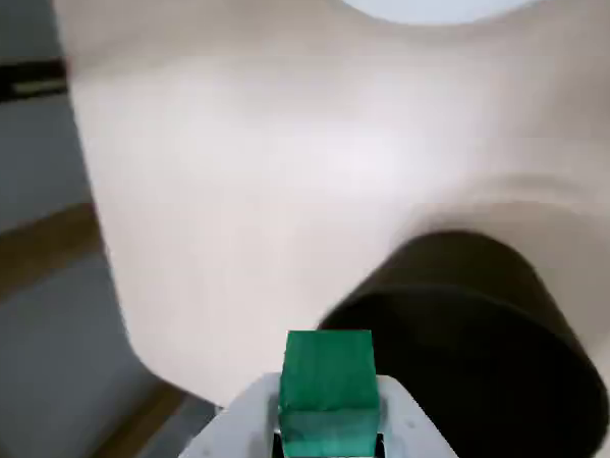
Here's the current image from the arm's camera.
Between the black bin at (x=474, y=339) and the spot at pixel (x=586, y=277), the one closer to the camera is the spot at pixel (x=586, y=277).
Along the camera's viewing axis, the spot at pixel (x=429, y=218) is 24.6cm out.
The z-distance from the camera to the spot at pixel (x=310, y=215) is 28.6cm.
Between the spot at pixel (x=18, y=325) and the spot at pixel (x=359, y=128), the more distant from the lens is the spot at pixel (x=18, y=325).
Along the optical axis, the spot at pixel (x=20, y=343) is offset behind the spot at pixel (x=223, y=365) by 14.1cm.
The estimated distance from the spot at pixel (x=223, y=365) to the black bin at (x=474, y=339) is 30.1cm.
